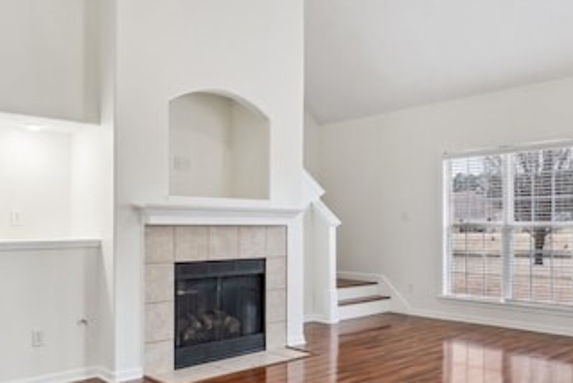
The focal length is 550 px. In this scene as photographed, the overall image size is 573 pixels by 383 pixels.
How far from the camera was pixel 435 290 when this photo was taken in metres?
6.84

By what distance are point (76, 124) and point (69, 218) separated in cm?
83

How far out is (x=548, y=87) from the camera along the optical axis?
5905 mm

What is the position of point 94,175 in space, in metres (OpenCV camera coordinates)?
(-1.51, -0.11, 4.69)

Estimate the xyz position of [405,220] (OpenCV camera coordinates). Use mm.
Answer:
(1617, 396, 7307)

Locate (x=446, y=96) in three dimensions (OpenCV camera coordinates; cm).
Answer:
(203, -118, 686)

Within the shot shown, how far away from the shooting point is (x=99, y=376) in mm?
4523

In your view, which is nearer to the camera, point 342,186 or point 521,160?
point 521,160

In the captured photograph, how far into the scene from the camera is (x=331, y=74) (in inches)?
295

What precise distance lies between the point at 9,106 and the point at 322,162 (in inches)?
198

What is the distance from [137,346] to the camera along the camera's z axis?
14.7 ft

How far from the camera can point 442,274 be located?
22.2ft

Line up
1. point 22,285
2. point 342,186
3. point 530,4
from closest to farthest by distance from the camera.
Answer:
point 22,285, point 530,4, point 342,186

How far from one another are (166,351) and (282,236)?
152 centimetres

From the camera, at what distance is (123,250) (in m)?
4.44

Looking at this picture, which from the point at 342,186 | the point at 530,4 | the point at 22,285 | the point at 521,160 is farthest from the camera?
the point at 342,186

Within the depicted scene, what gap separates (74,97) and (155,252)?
53.6 inches

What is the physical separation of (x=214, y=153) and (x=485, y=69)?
3.15 m

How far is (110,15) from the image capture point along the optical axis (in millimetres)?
4586

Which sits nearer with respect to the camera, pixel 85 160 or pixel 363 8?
pixel 85 160

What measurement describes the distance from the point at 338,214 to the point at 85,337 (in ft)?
14.8

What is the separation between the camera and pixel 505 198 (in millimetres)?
6258
